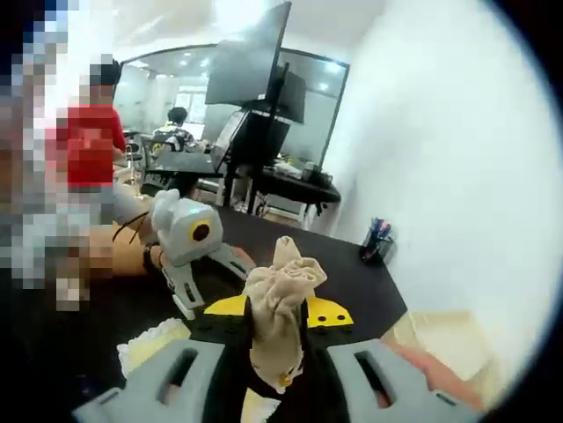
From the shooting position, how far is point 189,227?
0.179 meters

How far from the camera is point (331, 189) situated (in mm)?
1352

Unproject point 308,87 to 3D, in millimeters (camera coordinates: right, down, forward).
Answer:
(388, -1640, 2081)

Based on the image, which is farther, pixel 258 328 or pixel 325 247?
pixel 325 247

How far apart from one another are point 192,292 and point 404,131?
0.840 meters

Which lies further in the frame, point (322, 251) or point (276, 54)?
point (322, 251)

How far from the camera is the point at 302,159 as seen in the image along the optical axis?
244.9 cm

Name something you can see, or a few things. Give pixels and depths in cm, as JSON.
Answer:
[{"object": "pouch", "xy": [280, 300], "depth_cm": 9.6}]

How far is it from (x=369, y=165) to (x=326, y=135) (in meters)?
1.553

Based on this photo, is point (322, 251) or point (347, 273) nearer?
point (347, 273)

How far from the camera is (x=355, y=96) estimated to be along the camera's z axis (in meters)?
1.393

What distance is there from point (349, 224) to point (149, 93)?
11.832 feet

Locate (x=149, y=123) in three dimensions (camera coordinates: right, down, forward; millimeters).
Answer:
(-2246, -1492, 2371)

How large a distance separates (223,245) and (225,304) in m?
0.158

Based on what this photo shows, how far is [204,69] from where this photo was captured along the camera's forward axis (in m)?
2.024

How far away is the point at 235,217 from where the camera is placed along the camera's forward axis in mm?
600

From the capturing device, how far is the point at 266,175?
1241 millimetres

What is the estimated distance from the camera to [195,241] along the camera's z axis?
0.624ft
